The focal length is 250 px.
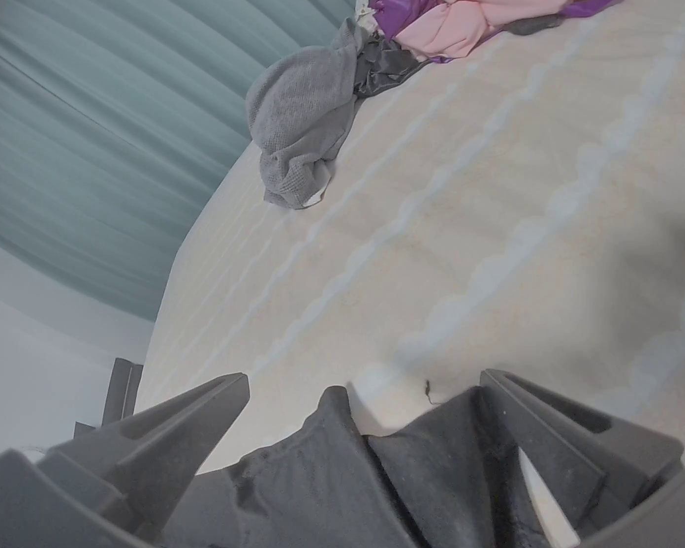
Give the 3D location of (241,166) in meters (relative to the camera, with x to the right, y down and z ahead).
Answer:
(-0.373, -0.386, 0.853)

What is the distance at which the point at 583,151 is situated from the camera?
3.53 inches

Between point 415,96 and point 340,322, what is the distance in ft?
0.772

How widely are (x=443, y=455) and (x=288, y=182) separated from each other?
25.9cm

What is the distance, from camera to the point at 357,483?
106 millimetres

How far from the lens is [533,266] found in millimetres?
98

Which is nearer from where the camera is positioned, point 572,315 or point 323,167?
point 572,315

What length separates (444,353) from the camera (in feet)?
0.384

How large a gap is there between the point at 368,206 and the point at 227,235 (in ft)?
1.369

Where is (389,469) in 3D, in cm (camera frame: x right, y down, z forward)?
(2.0, 9.0, 10.1)

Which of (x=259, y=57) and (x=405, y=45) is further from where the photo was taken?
(x=259, y=57)

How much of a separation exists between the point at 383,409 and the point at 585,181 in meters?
0.157

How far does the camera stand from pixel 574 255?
8.6cm

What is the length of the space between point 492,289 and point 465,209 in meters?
0.052

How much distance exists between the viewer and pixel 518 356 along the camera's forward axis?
9.2 centimetres

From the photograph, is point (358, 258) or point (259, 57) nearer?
point (358, 258)

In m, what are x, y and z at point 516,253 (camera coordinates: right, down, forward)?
(0.084, -0.009, 0.106)

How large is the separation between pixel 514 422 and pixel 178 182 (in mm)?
1799

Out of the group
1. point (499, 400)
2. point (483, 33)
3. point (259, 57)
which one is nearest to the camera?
point (499, 400)

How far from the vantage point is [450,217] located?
0.142m

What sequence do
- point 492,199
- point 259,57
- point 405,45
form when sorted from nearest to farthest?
point 492,199 < point 405,45 < point 259,57

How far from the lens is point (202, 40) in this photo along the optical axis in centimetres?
85.9

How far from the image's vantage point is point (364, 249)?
18.7 centimetres
